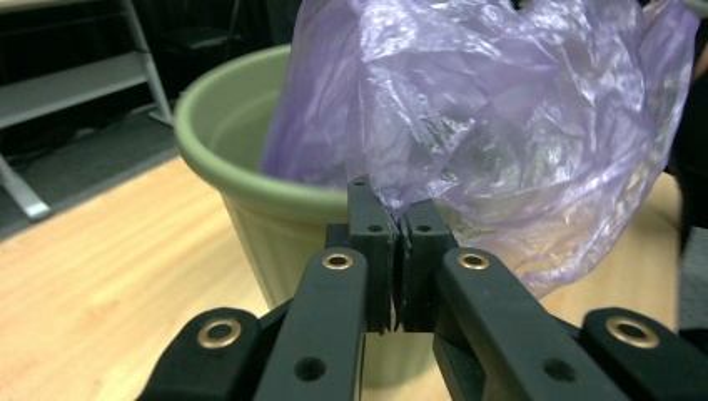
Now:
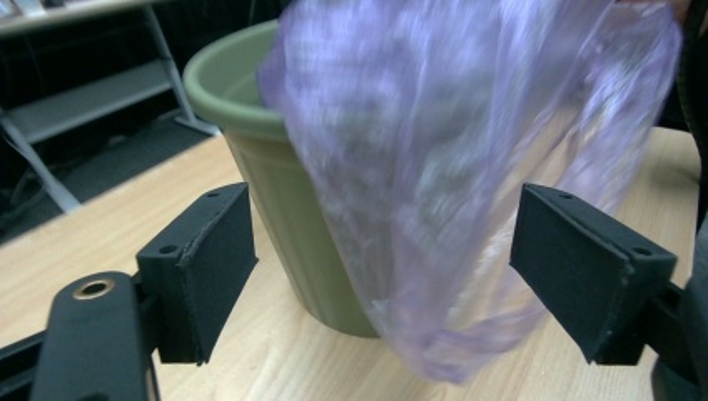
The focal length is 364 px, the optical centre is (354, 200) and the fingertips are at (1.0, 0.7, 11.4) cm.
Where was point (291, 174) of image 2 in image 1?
[292, 241]
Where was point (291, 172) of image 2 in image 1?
[293, 240]
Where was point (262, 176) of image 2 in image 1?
[259, 234]
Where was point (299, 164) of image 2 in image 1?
[307, 236]
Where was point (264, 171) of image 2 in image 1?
[262, 231]
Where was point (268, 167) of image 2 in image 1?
[266, 229]
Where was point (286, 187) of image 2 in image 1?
[285, 250]
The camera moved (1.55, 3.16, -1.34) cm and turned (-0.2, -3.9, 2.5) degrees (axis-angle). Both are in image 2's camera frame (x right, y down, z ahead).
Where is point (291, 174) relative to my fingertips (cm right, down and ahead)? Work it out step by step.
Same point in image 1: (292, 241)
Lens distortion: small
Without the rotation = (292, 241) rotated by (0.2, 3.9, -2.5) degrees = (319, 241)
Shift in y = 241 - 174 = 67 px
Pixels from centre = 241 - 200 = 41 px
Depth = (focal length * move down - pixels from centre * move ahead) / shift = (364 * 3.16 - 41 * (-1.34)) / 67 = (1150.24 - (-54.94)) / 67 = 1205.18 / 67 = 18.0 cm
Right of the camera = (x - centre x) * depth / focal length = (291 - 354) * 18.0 / 364 = -3.1 cm
Down from the camera = (y - centre y) * depth / focal length = (174 - 200) * 18.0 / 364 = -1.3 cm
Offset = (right, down, depth) - fingertips = (-3.1, -1.3, 18.0) - (1.0, 0.7, 11.4) = (-4.1, -2.0, 6.6) cm
Would the fingertips close on that exact spot? no
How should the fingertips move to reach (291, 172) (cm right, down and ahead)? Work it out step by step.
Same point in image 1: (293, 240)
Lens distortion: small
Without the rotation = (293, 240) rotated by (0.2, 3.9, -2.5) degrees = (320, 240)
Shift in y = 240 - 172 = 68 px
Pixels from centre = 240 - 200 = 40 px
Depth = (focal length * move down - pixels from centre * move ahead) / shift = (364 * 3.16 - 40 * (-1.34)) / 68 = (1150.24 - (-53.6)) / 68 = 1203.84 / 68 = 17.7 cm
Right of the camera = (x - centre x) * depth / focal length = (291 - 354) * 17.7 / 364 = -3.1 cm
Down from the camera = (y - centre y) * depth / focal length = (172 - 200) * 17.7 / 364 = -1.4 cm
Offset = (right, down, depth) - fingertips = (-3.1, -1.4, 17.7) - (1.0, 0.7, 11.4) = (-4.1, -2.1, 6.3) cm
Would the fingertips close on that exact spot? no
